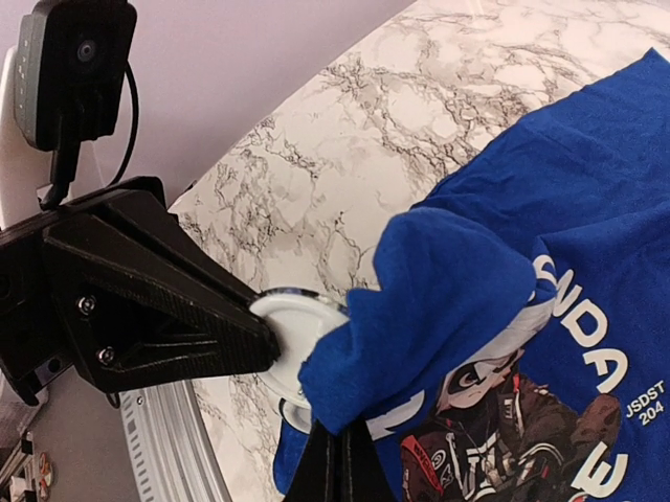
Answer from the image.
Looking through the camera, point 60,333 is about 107 mm away.
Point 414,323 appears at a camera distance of 84 mm.
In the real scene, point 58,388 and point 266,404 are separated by 489 mm, point to point.
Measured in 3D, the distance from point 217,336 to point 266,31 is 535 mm.
